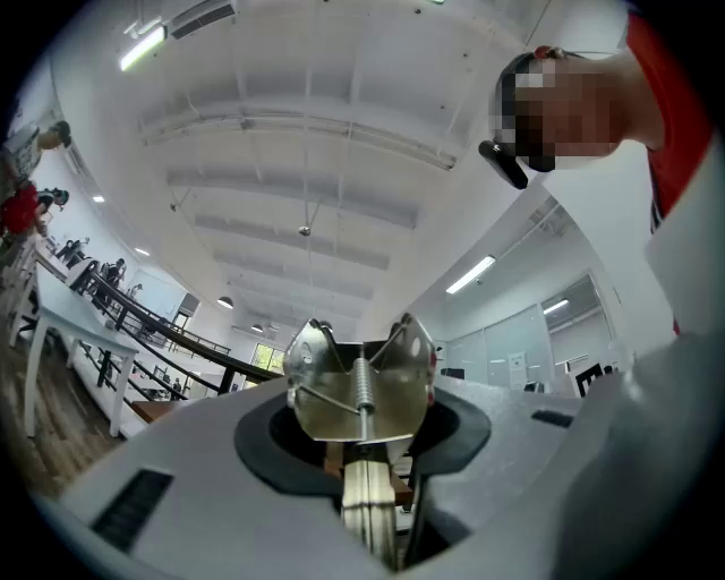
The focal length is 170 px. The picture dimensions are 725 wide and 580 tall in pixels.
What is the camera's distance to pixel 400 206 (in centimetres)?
275.9

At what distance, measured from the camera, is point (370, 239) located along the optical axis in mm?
3621

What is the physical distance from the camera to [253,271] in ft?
16.147

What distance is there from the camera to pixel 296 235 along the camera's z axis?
381.4 cm

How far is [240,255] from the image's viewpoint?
15.146ft

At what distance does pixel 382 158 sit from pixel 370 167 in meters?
0.222

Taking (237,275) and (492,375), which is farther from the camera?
(237,275)

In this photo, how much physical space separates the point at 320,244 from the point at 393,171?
2391mm

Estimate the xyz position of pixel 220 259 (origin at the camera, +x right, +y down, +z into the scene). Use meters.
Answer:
(-4.767, -0.936, 4.741)

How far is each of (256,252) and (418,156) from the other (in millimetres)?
4634

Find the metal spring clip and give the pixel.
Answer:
[360,392]

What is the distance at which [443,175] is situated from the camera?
2.076 metres

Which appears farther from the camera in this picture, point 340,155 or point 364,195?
point 364,195

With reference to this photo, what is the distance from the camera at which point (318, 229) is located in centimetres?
356.1

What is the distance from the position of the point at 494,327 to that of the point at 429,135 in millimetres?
3482

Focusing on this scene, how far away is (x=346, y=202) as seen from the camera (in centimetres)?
277.9

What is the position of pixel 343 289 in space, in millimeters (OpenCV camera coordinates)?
(-580, 51, 5304)

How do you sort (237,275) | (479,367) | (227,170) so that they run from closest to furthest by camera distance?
(227,170)
(479,367)
(237,275)
